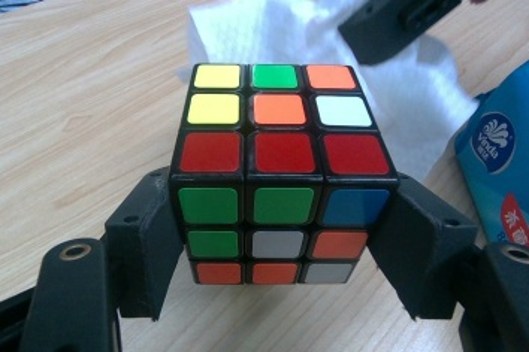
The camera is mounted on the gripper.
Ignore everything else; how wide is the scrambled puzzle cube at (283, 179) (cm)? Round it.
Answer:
5
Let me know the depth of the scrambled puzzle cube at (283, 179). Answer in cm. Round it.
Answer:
7
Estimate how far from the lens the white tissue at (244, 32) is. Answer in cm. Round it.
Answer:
13
